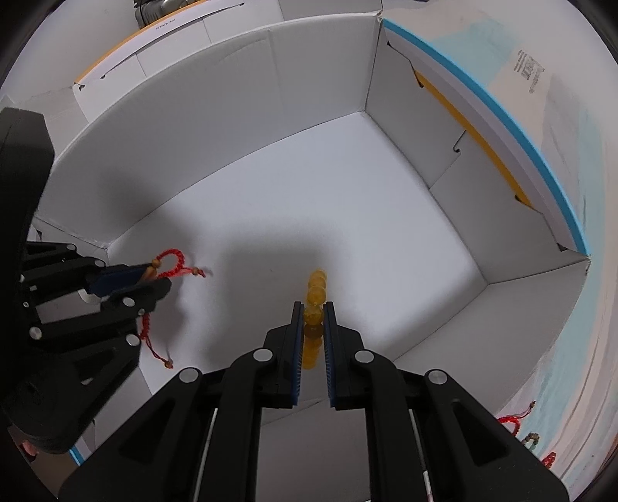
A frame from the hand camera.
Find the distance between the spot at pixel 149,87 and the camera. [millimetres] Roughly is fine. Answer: Approximately 97 mm.
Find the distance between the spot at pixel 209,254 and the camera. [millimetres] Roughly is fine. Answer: Approximately 187 mm.
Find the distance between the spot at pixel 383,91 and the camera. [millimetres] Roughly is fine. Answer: Approximately 178 mm.
